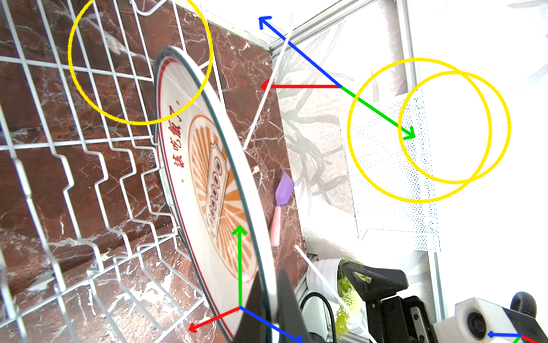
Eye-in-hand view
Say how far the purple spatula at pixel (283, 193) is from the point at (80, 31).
0.494 m.
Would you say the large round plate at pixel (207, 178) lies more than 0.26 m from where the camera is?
No.
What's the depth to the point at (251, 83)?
0.531 m.
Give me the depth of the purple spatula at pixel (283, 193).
0.581 m.
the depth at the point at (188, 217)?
0.194 m.
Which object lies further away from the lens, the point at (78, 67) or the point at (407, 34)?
The point at (407, 34).
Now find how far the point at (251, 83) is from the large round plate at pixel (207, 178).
0.447 m.
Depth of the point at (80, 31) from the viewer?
0.253 m.
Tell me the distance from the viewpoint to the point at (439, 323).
0.210 m.
